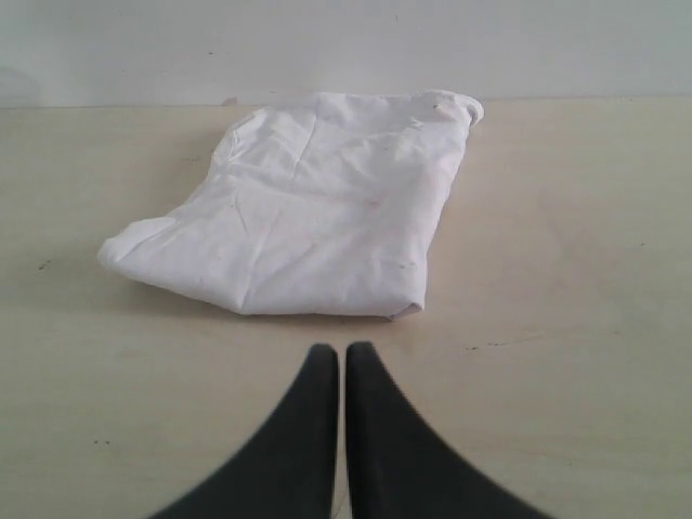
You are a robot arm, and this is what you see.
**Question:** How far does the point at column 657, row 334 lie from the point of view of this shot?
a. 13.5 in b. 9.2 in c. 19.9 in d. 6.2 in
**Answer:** a. 13.5 in

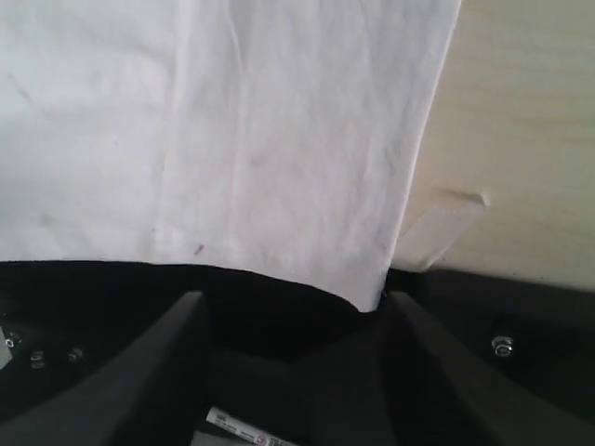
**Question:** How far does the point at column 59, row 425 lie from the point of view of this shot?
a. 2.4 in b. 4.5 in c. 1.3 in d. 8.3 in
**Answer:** a. 2.4 in

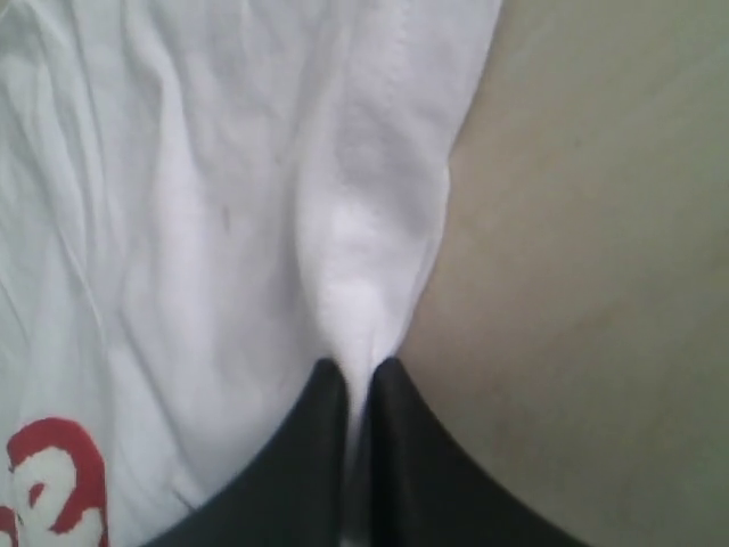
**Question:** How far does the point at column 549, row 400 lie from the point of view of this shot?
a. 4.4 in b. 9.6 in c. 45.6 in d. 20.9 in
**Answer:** a. 4.4 in

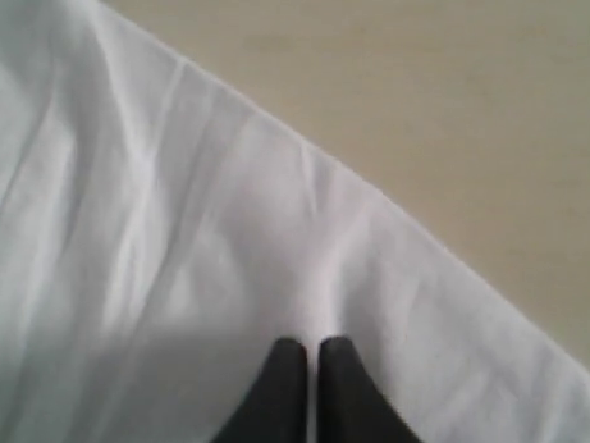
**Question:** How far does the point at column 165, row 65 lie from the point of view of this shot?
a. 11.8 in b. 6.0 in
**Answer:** b. 6.0 in

